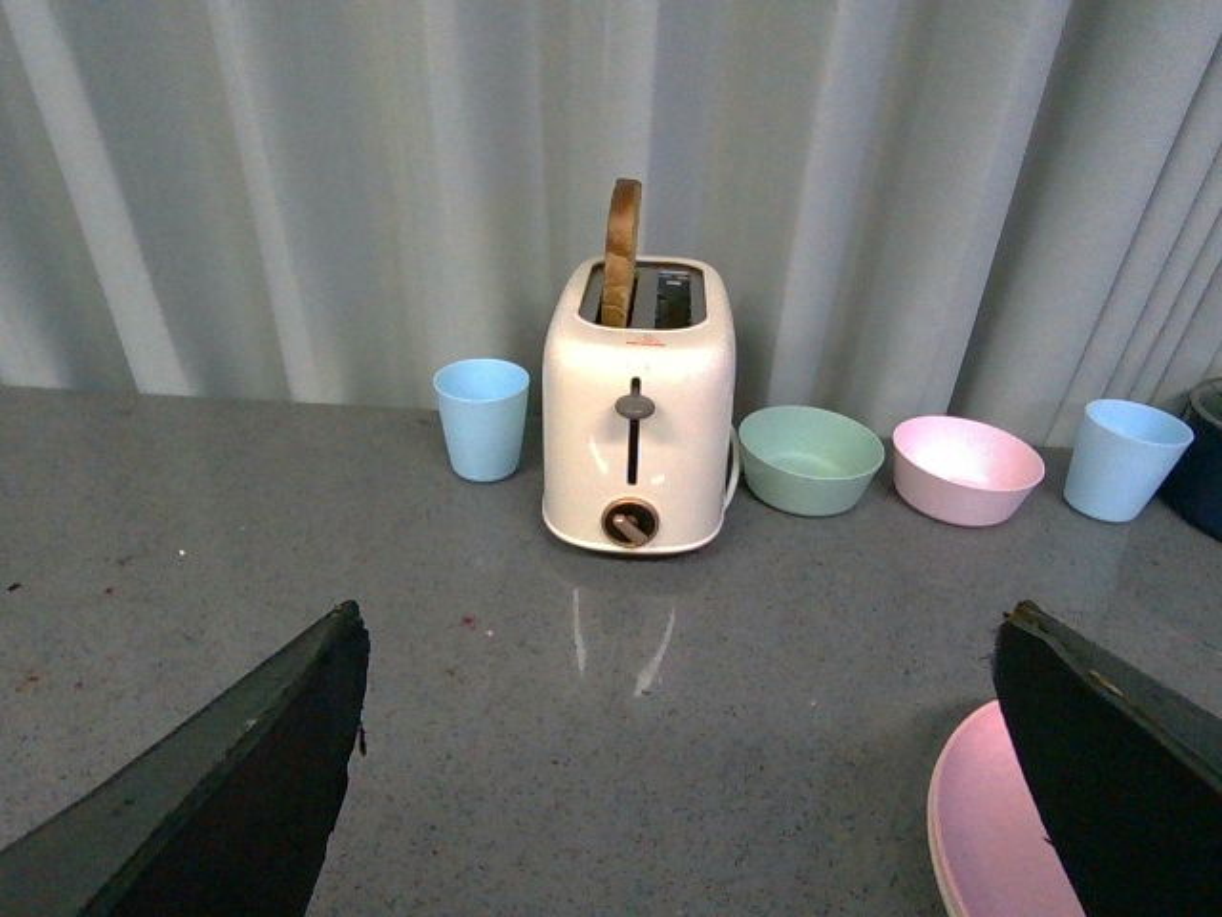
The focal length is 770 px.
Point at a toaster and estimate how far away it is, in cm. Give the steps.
Location: (638, 396)
Edge pixels: (543, 405), (732, 405)
Size in the image = 732 - 543 = 189 px
True size ≈ 12.4 cm
Distance from the camera = focal length × true size / size in the image = 770 × 12.4 / 189 = 50.5 cm
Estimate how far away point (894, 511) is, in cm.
62.9
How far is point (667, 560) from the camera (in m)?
0.56
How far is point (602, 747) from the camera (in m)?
0.42
